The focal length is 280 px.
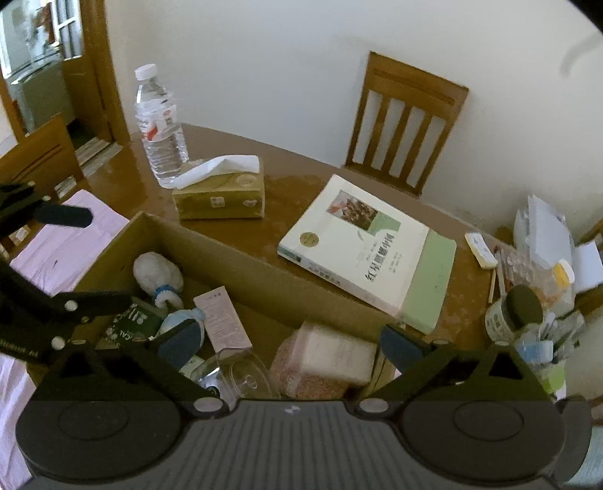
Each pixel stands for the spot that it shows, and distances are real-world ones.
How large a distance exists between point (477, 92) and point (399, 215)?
0.774 meters

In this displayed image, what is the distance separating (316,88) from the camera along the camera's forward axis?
3.334 feet

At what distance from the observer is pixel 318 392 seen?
247 mm

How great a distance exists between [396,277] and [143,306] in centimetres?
31.2

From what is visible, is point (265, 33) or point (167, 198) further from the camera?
point (265, 33)

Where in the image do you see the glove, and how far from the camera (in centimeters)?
(158, 277), 27.2 centimeters

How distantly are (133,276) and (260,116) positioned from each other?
47.20 inches

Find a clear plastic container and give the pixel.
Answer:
[237, 377]

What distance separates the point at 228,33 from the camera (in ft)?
3.121

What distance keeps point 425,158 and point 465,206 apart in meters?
0.294

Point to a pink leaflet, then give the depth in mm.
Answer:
(222, 319), 289 mm

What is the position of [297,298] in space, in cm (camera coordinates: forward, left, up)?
(25.7, -0.5, -3.6)

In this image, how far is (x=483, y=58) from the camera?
597 millimetres

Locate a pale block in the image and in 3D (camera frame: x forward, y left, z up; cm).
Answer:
(337, 356), at (24.8, -4.3, -9.1)

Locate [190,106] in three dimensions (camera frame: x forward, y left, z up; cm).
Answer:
(137.7, 58.6, 88.3)

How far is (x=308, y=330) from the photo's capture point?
262 millimetres

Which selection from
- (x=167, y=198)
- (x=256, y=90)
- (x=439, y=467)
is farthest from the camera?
(x=256, y=90)

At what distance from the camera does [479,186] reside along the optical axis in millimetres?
945

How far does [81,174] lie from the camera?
512mm

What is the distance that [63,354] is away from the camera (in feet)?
0.207

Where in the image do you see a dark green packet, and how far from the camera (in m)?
(132, 324), 0.259 m

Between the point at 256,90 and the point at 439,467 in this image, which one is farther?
the point at 256,90
